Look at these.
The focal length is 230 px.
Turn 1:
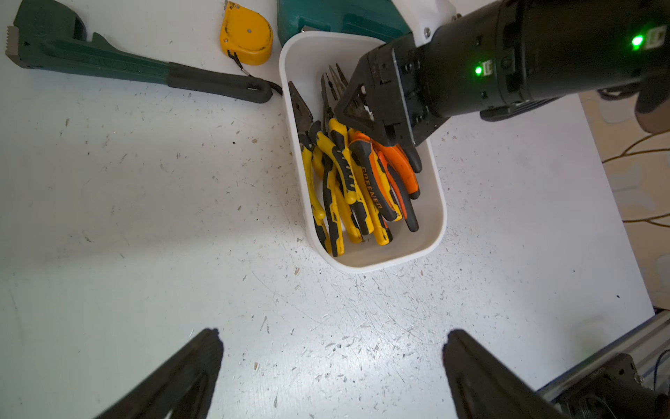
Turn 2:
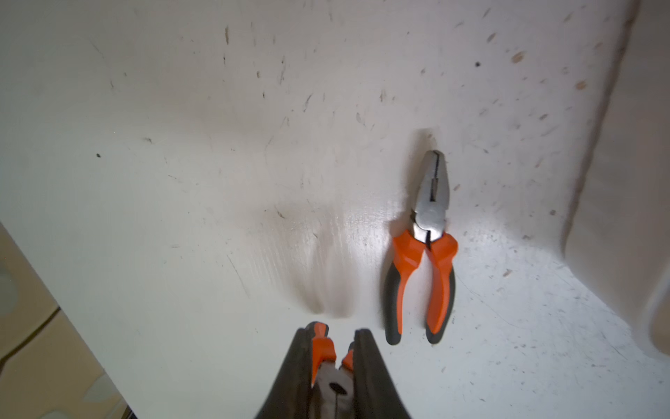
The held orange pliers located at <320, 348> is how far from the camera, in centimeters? 8.0
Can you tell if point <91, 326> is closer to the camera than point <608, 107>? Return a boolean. false
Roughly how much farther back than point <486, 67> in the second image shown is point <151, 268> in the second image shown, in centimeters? 5.7
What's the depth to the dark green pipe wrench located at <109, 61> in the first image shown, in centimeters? 22.8
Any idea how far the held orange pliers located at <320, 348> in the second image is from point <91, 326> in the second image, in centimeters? 27.5
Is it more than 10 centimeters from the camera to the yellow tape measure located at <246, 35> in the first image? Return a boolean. true
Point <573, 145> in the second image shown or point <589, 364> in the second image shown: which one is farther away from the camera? point <589, 364> in the second image shown
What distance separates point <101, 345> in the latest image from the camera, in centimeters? 23.2
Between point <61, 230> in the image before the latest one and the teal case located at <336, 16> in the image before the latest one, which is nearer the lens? point <61, 230> in the image before the latest one
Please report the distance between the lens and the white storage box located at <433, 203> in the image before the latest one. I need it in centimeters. 27.6
